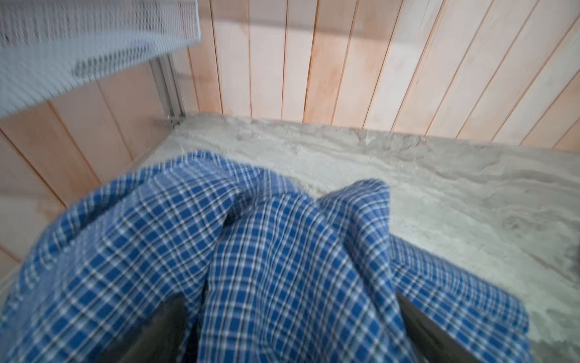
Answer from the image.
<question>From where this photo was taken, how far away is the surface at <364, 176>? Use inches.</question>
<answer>12.5 inches.</answer>
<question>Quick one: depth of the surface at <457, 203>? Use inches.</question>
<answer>11.3 inches.</answer>
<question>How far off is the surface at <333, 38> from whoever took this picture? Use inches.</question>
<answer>14.7 inches.</answer>
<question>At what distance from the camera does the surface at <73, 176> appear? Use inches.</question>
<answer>11.0 inches.</answer>
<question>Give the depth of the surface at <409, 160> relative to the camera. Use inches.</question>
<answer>14.1 inches.</answer>
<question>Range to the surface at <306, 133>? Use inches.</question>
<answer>15.9 inches.</answer>
